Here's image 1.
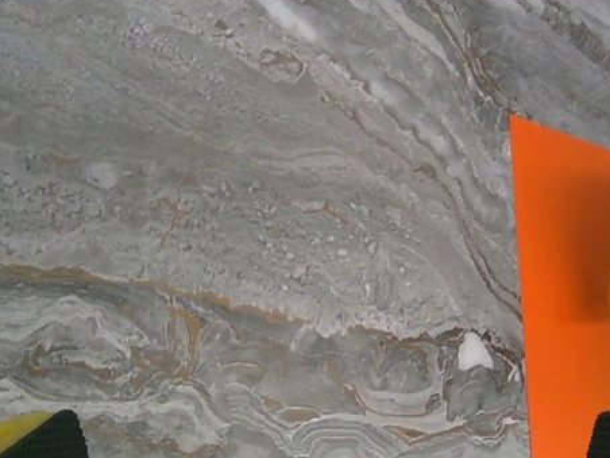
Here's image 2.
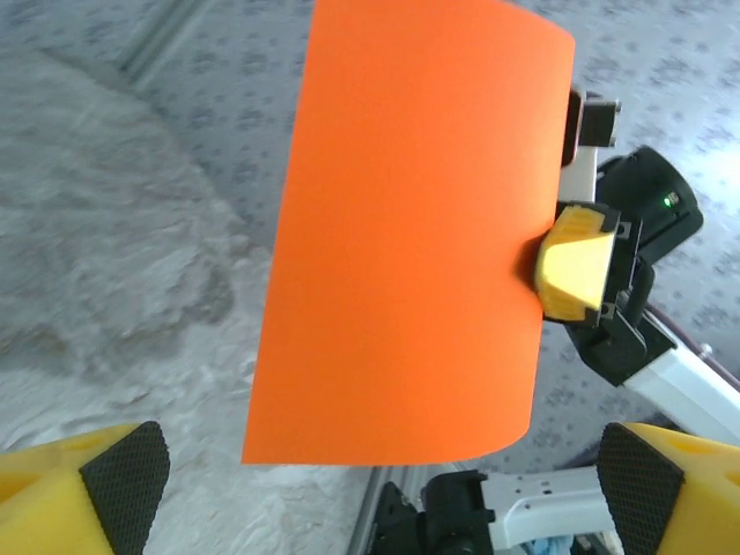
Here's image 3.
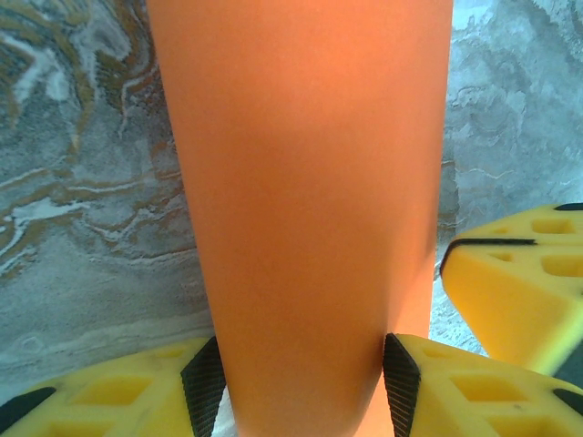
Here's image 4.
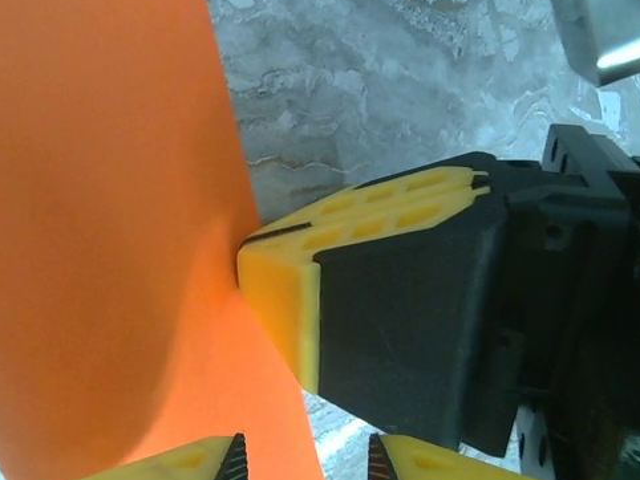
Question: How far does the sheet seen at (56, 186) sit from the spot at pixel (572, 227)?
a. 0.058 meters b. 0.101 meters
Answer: b

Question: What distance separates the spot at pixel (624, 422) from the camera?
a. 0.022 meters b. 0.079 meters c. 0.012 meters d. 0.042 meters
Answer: b

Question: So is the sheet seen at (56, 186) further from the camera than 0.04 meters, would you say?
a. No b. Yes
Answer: b

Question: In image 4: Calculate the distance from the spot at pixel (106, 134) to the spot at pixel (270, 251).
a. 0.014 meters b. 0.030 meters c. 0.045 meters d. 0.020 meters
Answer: c

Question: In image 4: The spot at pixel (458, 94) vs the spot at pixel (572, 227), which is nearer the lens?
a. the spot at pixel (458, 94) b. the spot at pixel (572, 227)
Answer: b

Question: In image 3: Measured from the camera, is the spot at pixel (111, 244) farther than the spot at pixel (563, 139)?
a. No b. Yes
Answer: a

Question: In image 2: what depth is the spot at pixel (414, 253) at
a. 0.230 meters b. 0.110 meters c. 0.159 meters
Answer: c

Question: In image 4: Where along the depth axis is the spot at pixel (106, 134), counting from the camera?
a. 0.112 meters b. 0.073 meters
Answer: a

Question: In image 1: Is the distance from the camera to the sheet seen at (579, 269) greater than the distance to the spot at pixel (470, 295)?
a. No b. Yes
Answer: b

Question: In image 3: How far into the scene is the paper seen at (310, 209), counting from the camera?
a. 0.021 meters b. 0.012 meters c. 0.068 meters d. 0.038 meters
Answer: c

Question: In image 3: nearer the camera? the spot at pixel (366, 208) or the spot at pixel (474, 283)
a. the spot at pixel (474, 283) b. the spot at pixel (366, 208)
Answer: b

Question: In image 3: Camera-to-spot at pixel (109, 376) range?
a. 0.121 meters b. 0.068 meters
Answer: b

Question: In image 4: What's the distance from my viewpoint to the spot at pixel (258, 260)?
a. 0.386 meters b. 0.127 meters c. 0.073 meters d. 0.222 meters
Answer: b

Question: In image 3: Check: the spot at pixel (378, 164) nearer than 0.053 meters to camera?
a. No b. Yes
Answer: a

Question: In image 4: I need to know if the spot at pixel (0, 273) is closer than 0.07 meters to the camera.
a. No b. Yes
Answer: a

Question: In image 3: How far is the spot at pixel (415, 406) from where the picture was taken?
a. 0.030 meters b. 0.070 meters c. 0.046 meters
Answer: b

